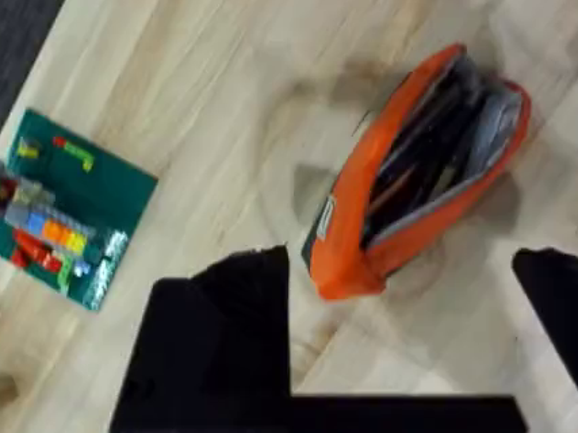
Point (x=359, y=12) appears at a camera distance of 444 millimetres.
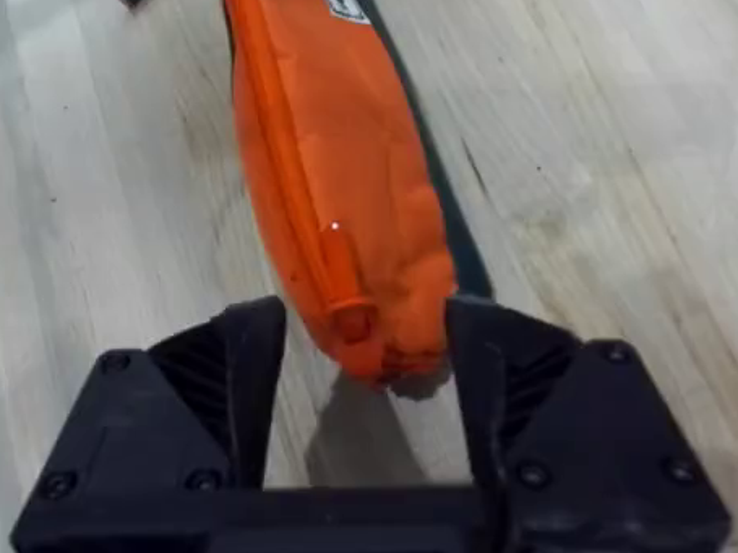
Point (x=229, y=109) appears at a camera distance of 328 millimetres.
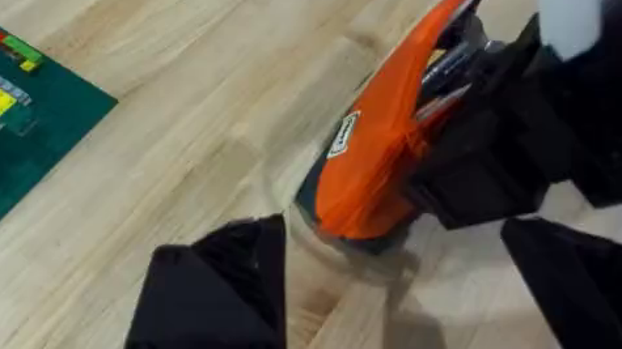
Point (x=136, y=141) appears at a camera distance of 363 millimetres.
